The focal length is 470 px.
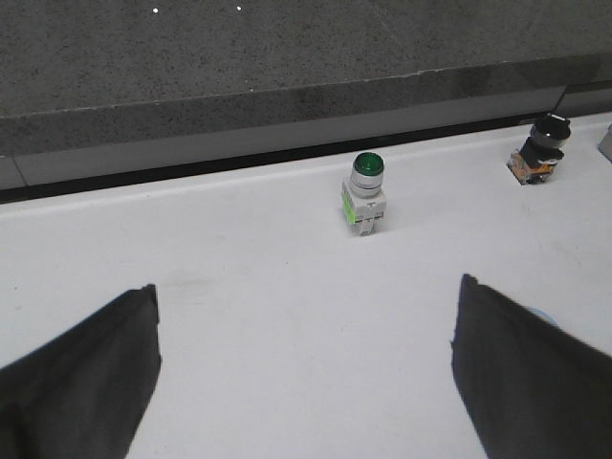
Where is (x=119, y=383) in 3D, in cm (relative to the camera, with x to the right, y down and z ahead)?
(-3.5, 3.3, 8.8)

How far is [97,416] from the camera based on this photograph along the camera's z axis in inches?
3.13

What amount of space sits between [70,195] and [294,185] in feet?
0.700

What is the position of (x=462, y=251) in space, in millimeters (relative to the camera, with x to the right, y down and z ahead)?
(143, 40, 432)

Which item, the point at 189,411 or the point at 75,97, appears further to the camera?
the point at 75,97

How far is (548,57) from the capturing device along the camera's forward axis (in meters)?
0.486

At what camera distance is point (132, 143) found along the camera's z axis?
17.21 inches

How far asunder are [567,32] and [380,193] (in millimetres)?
307

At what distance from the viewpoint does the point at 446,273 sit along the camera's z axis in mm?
416

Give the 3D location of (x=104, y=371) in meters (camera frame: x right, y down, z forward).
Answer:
(-0.035, 0.028, 0.083)

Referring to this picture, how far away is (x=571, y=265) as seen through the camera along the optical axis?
429 millimetres

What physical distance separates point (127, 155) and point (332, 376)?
0.275 m

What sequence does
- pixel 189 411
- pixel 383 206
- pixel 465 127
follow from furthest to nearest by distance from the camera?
pixel 465 127 → pixel 383 206 → pixel 189 411

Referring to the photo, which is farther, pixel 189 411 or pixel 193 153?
pixel 193 153

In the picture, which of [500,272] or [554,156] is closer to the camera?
[500,272]

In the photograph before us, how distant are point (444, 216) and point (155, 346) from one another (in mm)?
394

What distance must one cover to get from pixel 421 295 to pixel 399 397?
0.300 feet

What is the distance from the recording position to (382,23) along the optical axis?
0.512m

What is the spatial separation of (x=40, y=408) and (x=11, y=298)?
14.47 inches

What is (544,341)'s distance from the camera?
7.8cm

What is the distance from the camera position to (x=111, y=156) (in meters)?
0.442

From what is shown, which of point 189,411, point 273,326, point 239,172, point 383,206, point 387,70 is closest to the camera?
point 189,411

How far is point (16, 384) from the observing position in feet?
0.213
